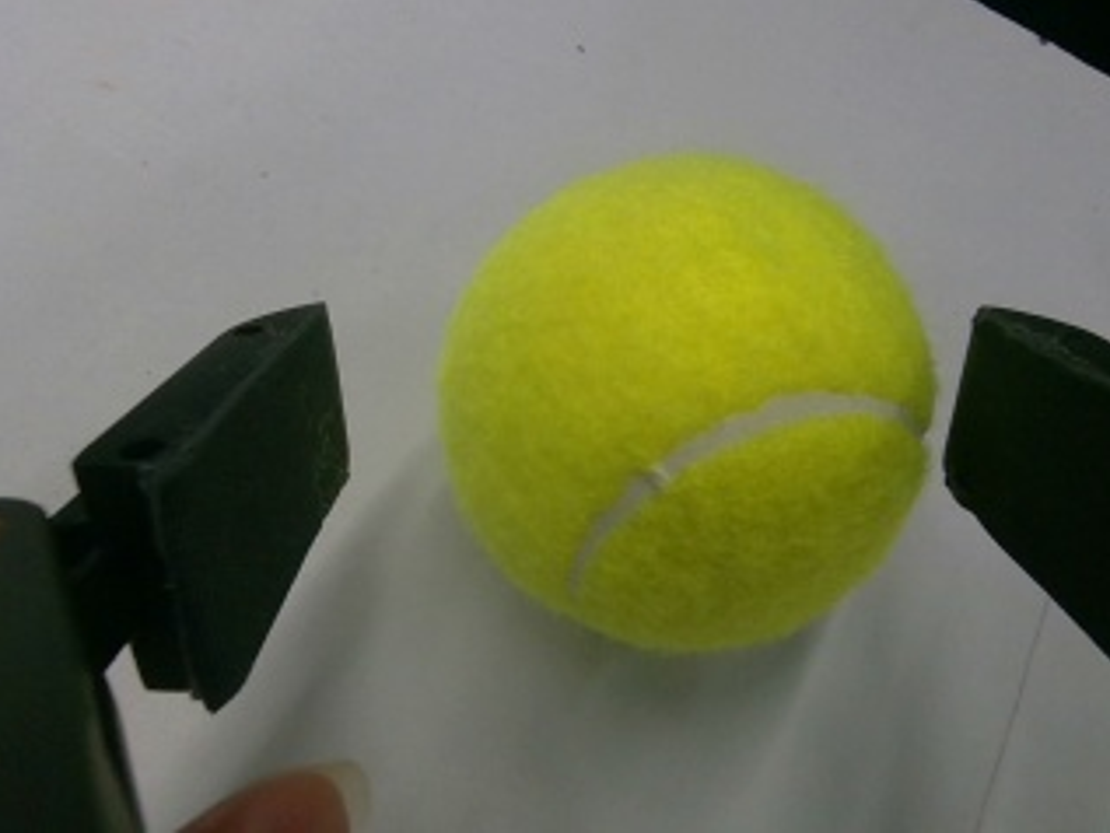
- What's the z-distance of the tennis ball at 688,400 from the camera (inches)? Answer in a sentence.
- It's about 3.0 inches away.
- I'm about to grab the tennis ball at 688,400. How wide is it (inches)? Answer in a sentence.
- It measures about 2.3 inches.
